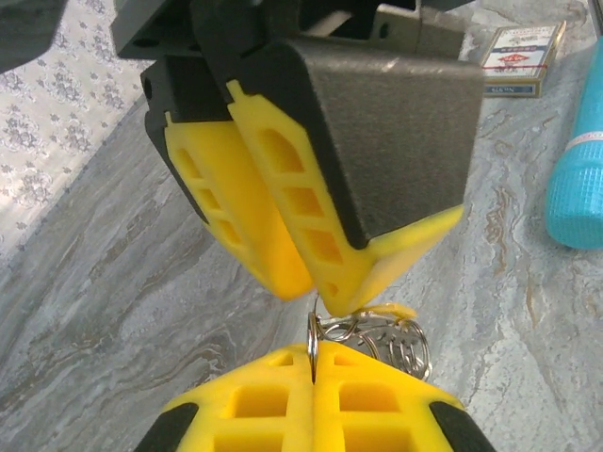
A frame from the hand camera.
Ranking the spot at pixel x=588, y=128 and the spot at pixel x=197, y=153 by distance from the camera, which comes out farther? Answer in a sentence.
The spot at pixel x=588, y=128 is deeper.
Give me the depth of the spot at pixel x=207, y=24. Use metres. Tell me briefly.
0.066 metres from the camera.
What is the Euclidean distance between the spot at pixel x=129, y=424 and the spot at pixel x=272, y=310? Use metres. Answer in a sentence.
They're about 0.144 metres apart.
For my depth test, please say which of the spot at pixel x=272, y=310 and the spot at pixel x=85, y=56 is the farther object. Answer in a sentence.
That's the spot at pixel x=85, y=56.
what is distance of the spot at pixel x=540, y=73 to the camera
Use metres. Tell me briefly.
Roughly 0.312 metres from the viewpoint.
From where this photo was taken, how far away is the spot at pixel x=129, y=424? Use metres. Answer in a sentence.
It's about 0.290 metres away.
I'm wondering how far the spot at pixel x=588, y=128 is from the spot at pixel x=540, y=73. Use metres. Tell me briefly.
Roughly 0.100 metres in a straight line.
What distance is there between the spot at pixel x=85, y=56 and the spot at pixel x=197, y=153? Use metres. Tell me briefly.
Best guess: 0.726 metres.
